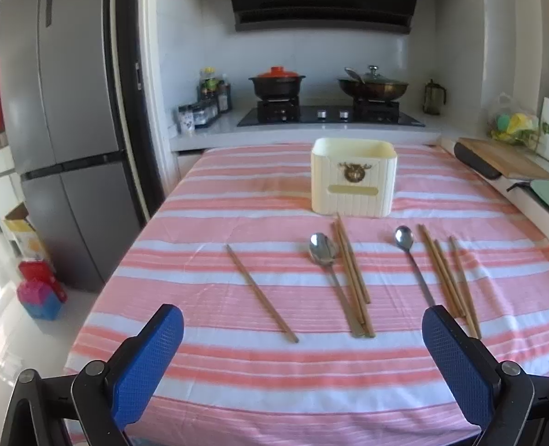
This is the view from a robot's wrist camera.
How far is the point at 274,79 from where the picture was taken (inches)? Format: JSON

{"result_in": 42.3}

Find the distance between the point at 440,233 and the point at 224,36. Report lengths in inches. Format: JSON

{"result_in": 55.6}

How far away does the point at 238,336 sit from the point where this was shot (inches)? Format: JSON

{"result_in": 13.0}

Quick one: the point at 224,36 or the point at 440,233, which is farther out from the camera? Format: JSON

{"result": "point at 224,36"}

